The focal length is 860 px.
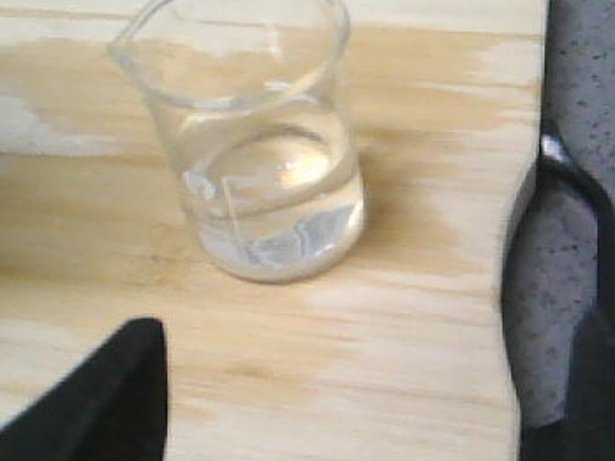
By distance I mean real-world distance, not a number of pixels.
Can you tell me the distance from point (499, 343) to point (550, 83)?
4.59 inches

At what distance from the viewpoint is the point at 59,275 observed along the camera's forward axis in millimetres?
223

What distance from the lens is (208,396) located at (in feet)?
0.635

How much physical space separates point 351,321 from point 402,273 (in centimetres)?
1.8

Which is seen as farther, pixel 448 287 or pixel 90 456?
pixel 448 287

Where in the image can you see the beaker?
(259, 132)

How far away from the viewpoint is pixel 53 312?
215 millimetres

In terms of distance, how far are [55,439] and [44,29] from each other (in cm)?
23.8

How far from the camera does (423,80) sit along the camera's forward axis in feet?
0.836

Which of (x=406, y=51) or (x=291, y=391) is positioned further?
(x=406, y=51)

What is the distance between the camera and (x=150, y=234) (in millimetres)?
228

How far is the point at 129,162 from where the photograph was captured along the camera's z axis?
0.247 meters

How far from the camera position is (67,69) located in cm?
28.1

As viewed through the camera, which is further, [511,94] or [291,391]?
[511,94]

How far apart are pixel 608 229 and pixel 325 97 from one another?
0.086 m

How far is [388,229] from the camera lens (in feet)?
0.714

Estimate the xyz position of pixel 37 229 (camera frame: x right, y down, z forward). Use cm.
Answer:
(-7.0, -0.1, 23.5)

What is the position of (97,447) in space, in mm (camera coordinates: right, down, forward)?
(-21, 22, 93)
